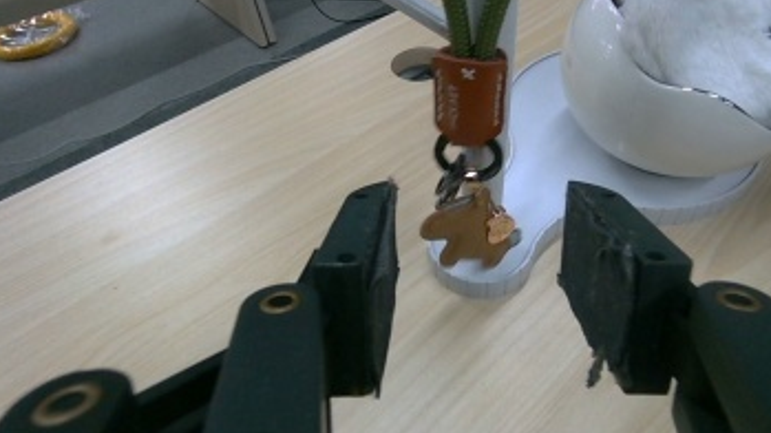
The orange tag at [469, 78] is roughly 23 millimeters across.
